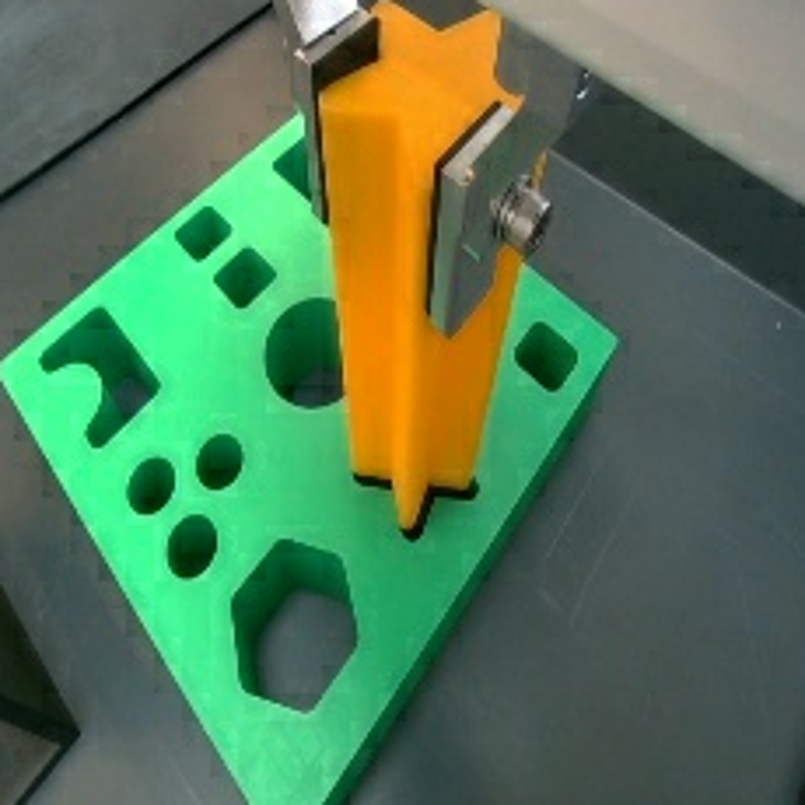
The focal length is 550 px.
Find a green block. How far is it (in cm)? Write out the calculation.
Pixel: (159, 400)
Endpoints: (57, 318), (471, 586)
Size in the image = sqrt((471 - 57)^2 + (586 - 318)^2) = 493 px
True size ≈ 23.6 cm
Distance = focal length * true size / size in the image = 550 * 23.6 / 493 = 26.3 cm
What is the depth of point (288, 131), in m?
0.36
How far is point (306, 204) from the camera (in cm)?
32.8
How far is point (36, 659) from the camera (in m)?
0.26
